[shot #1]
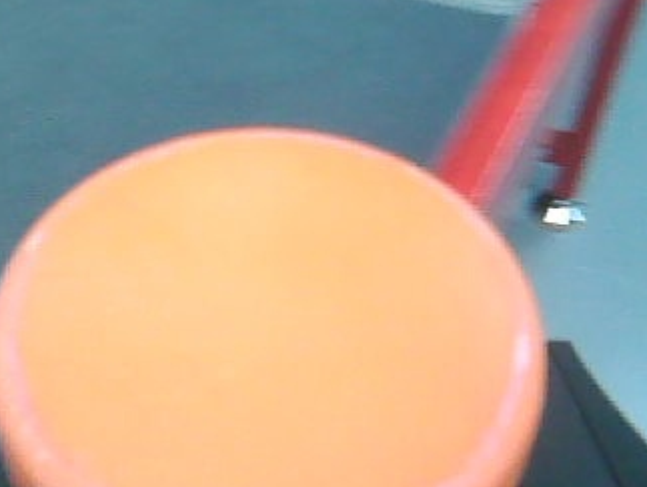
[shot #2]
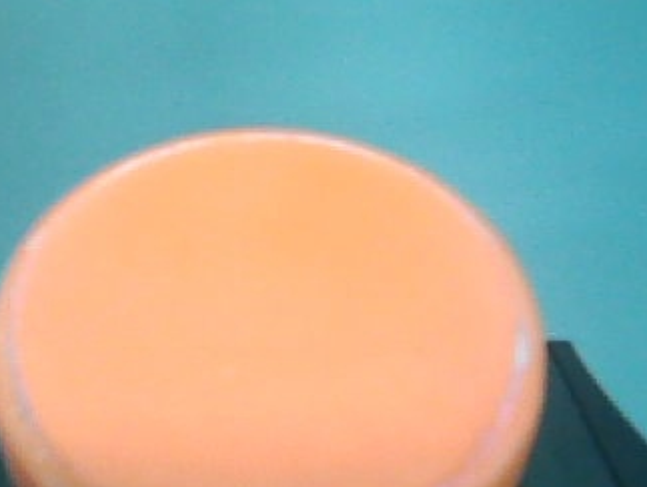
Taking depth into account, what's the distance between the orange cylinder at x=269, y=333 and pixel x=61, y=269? 2.1 cm
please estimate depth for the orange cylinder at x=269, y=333 9.3 cm
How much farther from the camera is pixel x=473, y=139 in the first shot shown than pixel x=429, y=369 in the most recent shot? 45.0 cm
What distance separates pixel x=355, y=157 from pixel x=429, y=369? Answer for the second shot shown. 2.5 cm
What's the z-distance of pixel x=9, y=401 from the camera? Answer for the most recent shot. 8.5 cm
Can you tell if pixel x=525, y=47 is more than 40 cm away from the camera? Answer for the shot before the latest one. yep
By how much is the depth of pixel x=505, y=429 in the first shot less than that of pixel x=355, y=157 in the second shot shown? 2.1 cm
